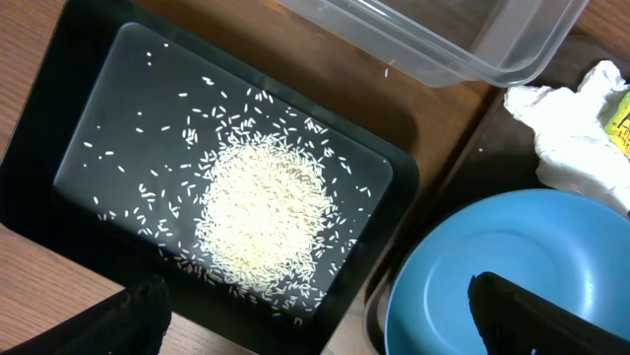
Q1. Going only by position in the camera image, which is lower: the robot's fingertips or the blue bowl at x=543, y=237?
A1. The robot's fingertips

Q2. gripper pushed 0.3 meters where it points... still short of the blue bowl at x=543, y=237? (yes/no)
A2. No

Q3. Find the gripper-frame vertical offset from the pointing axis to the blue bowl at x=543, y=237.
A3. Down 0.084 meters

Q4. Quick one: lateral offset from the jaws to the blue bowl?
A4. Right 0.185 meters

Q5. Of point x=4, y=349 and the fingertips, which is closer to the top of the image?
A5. The fingertips

